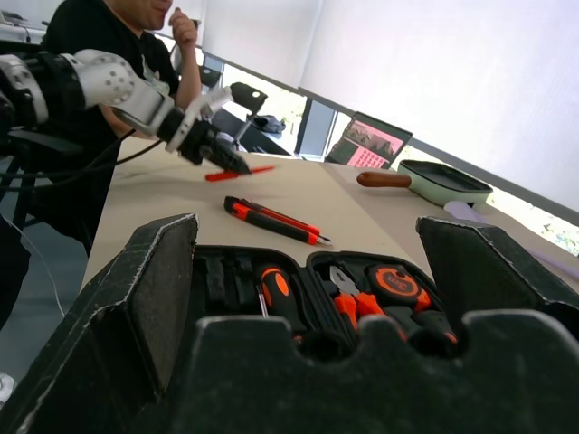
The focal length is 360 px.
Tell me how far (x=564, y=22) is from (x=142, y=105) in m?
0.881

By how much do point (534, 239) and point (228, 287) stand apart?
60.0cm

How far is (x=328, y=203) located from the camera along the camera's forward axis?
602 mm

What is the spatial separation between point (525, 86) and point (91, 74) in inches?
35.72

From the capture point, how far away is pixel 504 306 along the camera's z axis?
0.066 metres

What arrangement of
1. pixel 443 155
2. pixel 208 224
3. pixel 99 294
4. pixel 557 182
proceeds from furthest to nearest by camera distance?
1. pixel 443 155
2. pixel 557 182
3. pixel 208 224
4. pixel 99 294

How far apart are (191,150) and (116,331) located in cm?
44.0

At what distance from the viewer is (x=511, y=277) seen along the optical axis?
0.064m

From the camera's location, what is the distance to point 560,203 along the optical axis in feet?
2.561

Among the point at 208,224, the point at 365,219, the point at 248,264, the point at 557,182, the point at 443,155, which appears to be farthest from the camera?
the point at 443,155

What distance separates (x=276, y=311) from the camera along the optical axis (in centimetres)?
29.3

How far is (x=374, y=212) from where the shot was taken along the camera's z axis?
612mm

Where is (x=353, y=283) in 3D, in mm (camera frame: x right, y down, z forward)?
(66, 67, 352)

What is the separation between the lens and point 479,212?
70.0cm

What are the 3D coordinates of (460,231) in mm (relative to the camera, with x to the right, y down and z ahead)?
(40, 4, 81)

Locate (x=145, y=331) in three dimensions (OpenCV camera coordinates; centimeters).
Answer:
(-2.4, 2.0, 6.1)

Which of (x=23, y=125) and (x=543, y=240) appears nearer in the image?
(x=23, y=125)

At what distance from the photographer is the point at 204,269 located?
32.8 centimetres

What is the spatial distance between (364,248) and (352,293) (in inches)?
6.42

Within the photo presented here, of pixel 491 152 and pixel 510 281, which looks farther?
pixel 491 152

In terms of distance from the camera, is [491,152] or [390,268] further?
[491,152]

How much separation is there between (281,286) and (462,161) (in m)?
0.841

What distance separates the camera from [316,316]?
296 millimetres
